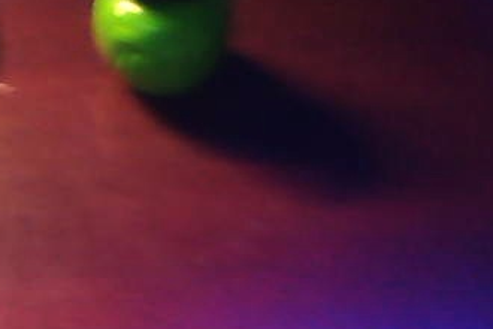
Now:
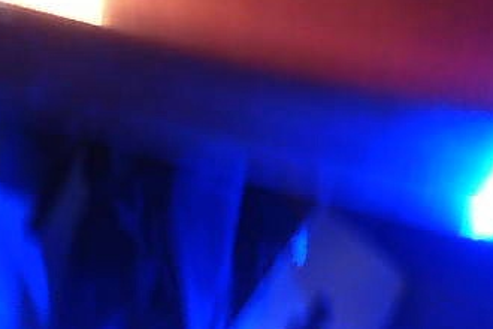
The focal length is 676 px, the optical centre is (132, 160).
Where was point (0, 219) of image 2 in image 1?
out of view
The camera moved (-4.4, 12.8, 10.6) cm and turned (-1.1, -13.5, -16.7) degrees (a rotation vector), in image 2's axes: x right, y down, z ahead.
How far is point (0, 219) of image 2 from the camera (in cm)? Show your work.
In image 1: out of view, so can't triangulate
Estimated depth ≈ 104.4 cm
